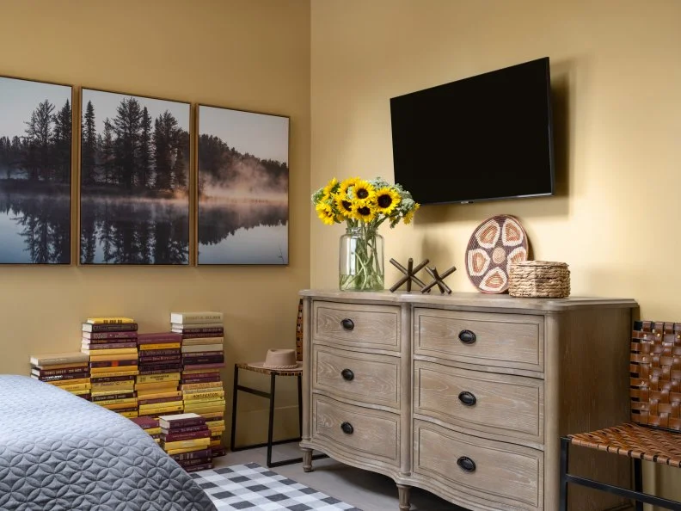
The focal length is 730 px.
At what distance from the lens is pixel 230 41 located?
4.27m

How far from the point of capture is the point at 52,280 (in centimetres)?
367

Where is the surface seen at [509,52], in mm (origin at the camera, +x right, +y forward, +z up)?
(764, 3316, 915)

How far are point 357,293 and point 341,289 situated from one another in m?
0.27

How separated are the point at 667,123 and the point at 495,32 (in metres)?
1.00

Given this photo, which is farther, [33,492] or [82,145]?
[82,145]

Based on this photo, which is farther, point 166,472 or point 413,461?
point 413,461

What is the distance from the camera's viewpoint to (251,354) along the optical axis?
4332 millimetres

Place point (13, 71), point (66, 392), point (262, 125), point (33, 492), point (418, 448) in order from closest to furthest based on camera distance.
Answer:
point (33, 492)
point (66, 392)
point (418, 448)
point (13, 71)
point (262, 125)

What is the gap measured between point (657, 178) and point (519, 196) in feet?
1.90

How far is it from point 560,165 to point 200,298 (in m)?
2.11

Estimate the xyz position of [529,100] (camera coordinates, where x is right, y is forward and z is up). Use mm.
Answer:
(788, 3062, 648)

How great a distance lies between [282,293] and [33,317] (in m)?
1.43

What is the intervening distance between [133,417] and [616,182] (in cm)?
253

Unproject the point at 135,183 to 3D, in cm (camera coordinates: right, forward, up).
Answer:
(-109, 391, 38)

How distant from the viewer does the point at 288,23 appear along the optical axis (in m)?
4.51

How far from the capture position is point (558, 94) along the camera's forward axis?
3094mm

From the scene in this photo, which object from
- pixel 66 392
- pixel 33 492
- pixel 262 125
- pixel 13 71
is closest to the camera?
pixel 33 492

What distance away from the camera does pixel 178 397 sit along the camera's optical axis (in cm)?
385

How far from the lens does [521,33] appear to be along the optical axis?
3260 mm

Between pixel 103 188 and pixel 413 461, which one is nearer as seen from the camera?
pixel 413 461

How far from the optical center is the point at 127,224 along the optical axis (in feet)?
12.7

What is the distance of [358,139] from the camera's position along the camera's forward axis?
13.8ft
